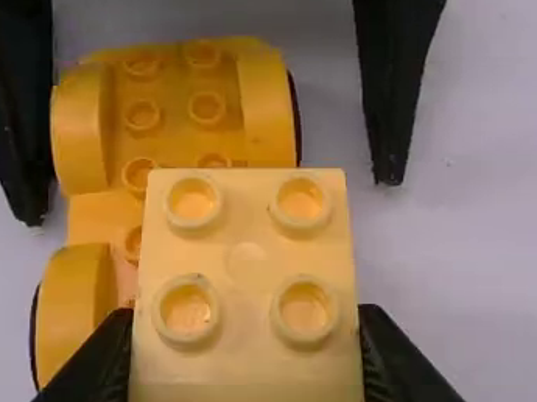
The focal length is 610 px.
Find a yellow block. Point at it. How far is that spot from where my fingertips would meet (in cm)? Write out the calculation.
Where the fingertips would meet: at (253, 341), depth ≈ 9.5 cm
Yellow block: at (245, 360), depth ≈ 8.2 cm
Forward = object depth - fingertip depth = 8.2 - 9.5 = -1.3 cm
Right of the fingertips ≈ -0.1 cm
Down from the fingertips ≈ -0.2 cm
Total distance = sqrt(forward^2 + right^2 + down^2) = sqrt((-1.3)^2 + (-0.1)^2 + (-0.2)^2) = 1.3 cm
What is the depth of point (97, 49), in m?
0.188
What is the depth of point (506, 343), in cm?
14.2
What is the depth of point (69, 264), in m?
0.122
